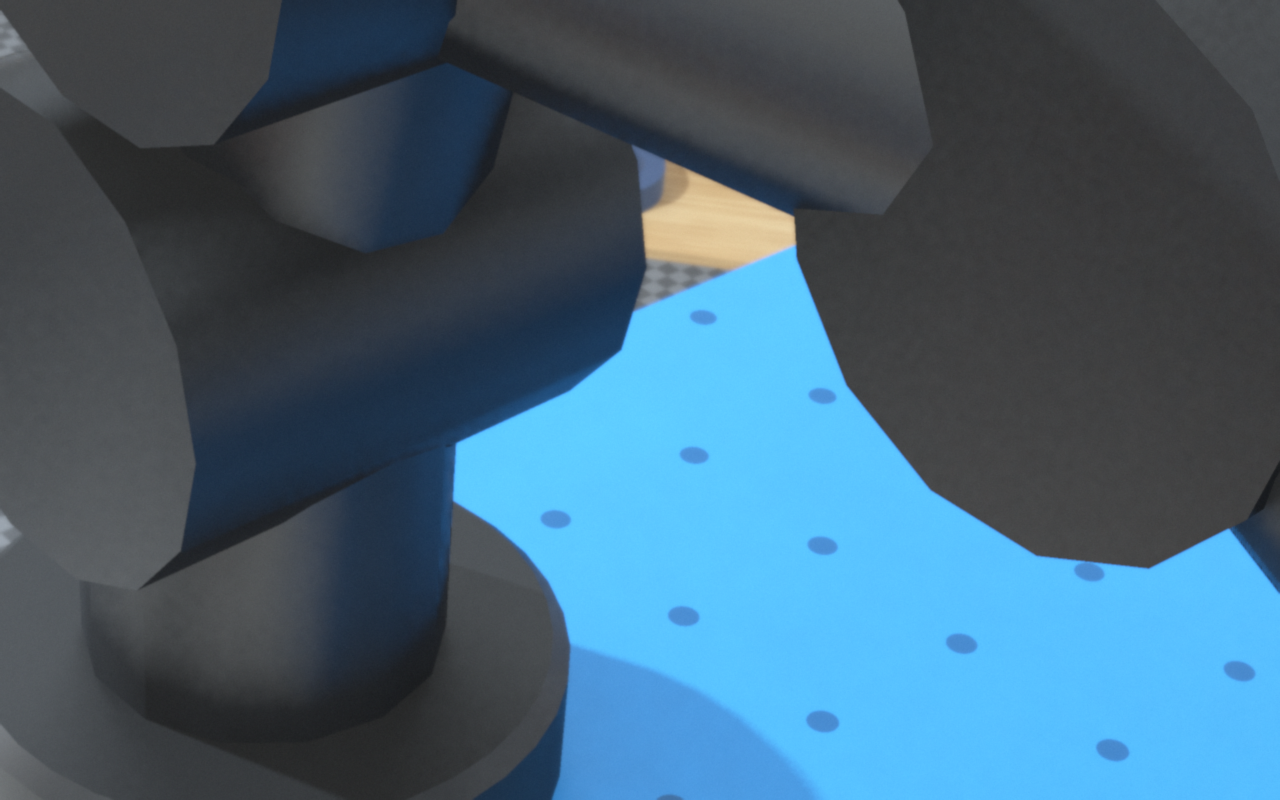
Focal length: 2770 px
What's the camera's distance to the spot at x=671, y=26 (m)? 0.420 meters
Guess how far the spot at x=452, y=433 is from the lens. Give it in m. 0.532 meters
Give the depth of the spot at x=218, y=23 relative to the camera. Give it in m. 0.418 meters
What is the Euclidean distance between the spot at x=452, y=433 and the spot at x=218, y=23 (m)? 0.133 meters
Find the depth of the spot at x=233, y=383. Give it in m. 0.472 meters
How far does the camera sit from the spot at x=1068, y=798 (m)? 0.613 meters
Find out if the spot at x=318, y=728 is farther than 0.37 meters from the camera Yes
